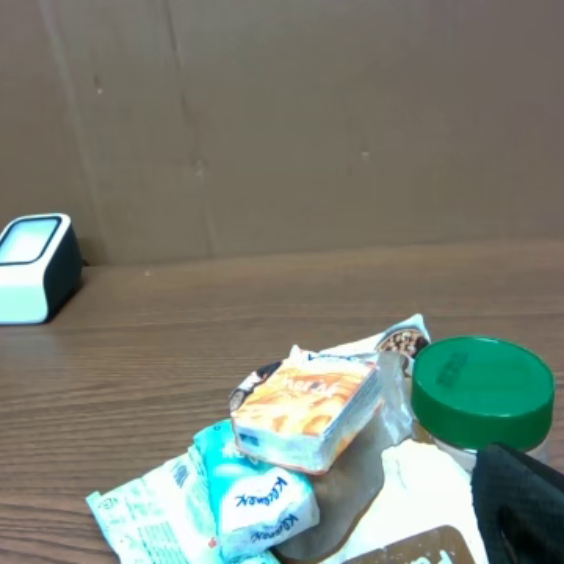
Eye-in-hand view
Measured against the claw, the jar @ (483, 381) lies right.
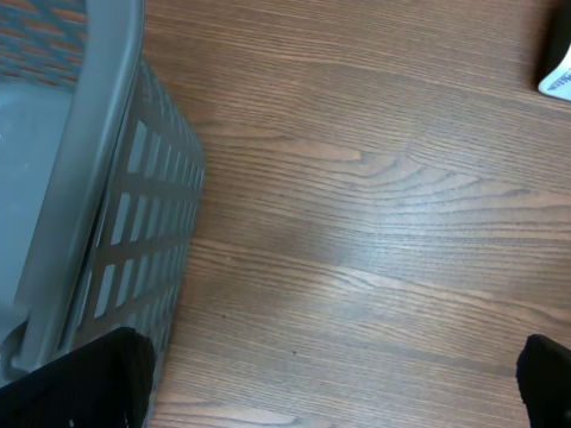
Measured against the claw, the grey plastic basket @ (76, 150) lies left.
